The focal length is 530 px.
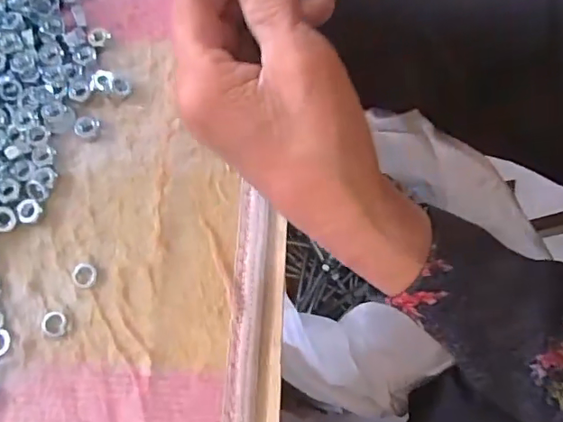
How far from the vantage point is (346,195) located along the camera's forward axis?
0.20 m

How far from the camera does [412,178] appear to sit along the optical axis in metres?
0.45

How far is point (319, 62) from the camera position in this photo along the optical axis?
193 mm

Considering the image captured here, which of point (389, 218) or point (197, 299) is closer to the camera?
point (389, 218)

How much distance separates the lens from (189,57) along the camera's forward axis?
0.20 metres

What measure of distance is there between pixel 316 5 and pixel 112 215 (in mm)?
156

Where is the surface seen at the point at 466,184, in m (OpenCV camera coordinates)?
(0.156, -0.023, 0.447)

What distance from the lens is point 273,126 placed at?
0.649ft

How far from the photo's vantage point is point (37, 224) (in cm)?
29.2

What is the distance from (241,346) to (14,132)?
0.587ft

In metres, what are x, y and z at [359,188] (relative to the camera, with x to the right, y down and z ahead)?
(0.030, -0.009, 0.204)

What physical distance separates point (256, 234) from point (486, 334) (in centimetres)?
12.4

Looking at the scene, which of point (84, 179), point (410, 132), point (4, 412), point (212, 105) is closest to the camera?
point (212, 105)

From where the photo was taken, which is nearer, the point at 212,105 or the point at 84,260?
the point at 212,105

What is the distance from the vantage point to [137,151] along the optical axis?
307mm

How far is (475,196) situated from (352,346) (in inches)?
6.58

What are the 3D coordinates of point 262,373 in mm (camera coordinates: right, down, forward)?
(-10, 83, 267)

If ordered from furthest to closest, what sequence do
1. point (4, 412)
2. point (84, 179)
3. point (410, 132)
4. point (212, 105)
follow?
point (410, 132) → point (84, 179) → point (4, 412) → point (212, 105)

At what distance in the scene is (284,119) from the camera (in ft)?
0.64

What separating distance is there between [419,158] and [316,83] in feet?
0.92

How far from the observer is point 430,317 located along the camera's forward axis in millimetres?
226

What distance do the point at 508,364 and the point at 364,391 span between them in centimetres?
15.6

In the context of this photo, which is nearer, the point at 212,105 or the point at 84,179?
the point at 212,105
